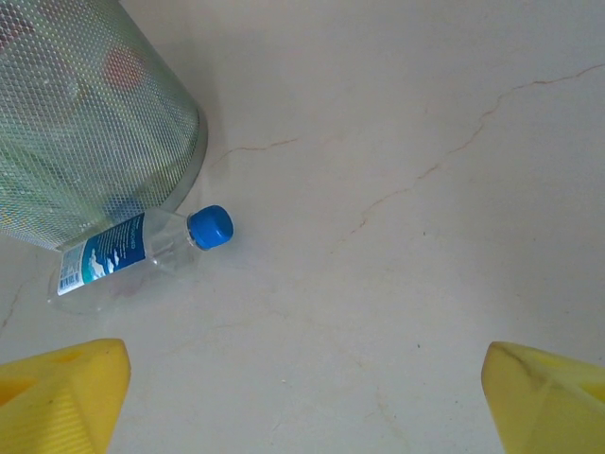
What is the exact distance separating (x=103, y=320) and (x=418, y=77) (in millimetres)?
346

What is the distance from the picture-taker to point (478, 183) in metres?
0.25

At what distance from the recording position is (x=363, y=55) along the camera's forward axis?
34.4cm

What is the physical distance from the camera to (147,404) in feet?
0.91

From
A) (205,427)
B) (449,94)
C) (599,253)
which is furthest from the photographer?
(449,94)

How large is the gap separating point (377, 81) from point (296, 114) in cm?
7.8

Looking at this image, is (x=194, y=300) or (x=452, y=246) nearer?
(x=452, y=246)

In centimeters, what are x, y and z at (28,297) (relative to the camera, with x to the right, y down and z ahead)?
(-28.4, 7.4, 38.5)

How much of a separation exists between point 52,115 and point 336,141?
20.8 centimetres

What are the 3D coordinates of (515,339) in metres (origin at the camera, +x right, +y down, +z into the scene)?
(0.120, 0.062, 0.205)

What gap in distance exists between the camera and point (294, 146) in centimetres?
32.9

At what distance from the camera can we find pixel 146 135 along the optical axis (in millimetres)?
304

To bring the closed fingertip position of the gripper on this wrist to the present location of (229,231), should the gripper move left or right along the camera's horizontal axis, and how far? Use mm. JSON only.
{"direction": "left", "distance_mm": 56}

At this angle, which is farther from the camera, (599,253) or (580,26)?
(580,26)

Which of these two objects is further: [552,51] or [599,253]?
[552,51]

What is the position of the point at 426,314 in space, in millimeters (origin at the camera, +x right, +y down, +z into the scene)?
(78, 54, 228)

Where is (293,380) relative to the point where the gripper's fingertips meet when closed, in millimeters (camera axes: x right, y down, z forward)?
(-6, 67, 149)

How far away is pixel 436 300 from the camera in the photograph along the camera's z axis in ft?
0.75

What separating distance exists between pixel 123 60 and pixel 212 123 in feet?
0.39

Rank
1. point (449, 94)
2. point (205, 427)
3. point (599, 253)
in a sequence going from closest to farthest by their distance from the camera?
point (599, 253), point (205, 427), point (449, 94)

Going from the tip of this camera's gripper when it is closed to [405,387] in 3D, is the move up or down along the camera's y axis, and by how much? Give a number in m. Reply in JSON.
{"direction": "down", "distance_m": 0.060}

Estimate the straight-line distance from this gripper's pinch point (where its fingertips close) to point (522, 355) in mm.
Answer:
50

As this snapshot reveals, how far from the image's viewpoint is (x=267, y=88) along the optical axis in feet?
1.23

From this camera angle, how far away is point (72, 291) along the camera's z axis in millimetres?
291

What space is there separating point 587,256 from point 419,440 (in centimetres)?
14.0

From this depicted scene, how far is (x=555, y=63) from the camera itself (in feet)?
0.87

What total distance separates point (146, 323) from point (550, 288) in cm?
29.3
